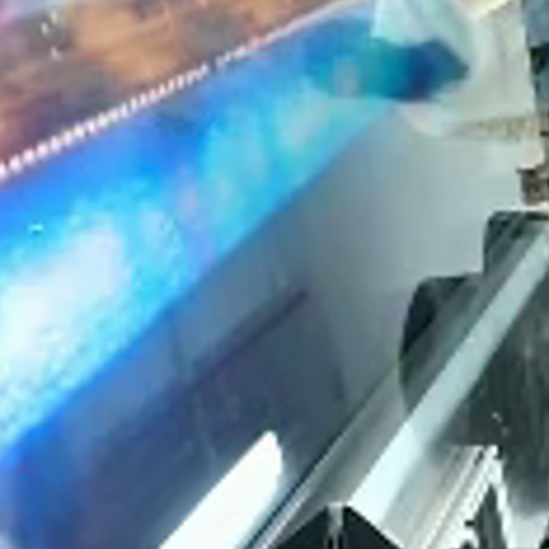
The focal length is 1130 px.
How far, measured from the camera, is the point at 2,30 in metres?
0.49

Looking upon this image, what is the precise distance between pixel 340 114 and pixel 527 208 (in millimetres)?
430

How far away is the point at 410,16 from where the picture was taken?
2.989 ft

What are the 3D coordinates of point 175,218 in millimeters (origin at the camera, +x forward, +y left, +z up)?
(597, 51, 29)

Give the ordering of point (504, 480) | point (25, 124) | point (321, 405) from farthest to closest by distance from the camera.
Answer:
point (504, 480) > point (321, 405) > point (25, 124)

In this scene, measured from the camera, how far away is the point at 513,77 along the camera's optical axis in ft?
3.74

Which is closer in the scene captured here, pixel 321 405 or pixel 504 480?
pixel 321 405

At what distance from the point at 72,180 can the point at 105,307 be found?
6.1 cm

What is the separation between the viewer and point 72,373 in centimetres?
51.3

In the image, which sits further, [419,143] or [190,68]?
[419,143]

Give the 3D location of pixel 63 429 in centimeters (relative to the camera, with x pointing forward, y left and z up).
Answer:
(50.4, 9.4, -6.9)

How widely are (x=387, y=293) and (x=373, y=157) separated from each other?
10.0cm

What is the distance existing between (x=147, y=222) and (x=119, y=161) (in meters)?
0.04

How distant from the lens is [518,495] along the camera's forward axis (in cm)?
105.8

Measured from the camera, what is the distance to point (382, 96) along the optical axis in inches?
33.48

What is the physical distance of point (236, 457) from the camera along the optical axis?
633mm

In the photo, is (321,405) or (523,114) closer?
(321,405)

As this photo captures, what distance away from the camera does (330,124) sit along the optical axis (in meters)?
0.77

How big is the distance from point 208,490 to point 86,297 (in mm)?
141

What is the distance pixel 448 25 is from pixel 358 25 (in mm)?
186

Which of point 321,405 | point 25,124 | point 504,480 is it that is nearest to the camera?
point 25,124

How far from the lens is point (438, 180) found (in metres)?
0.95

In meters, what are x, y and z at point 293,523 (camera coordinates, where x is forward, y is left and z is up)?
(0.680, -0.011, -0.152)
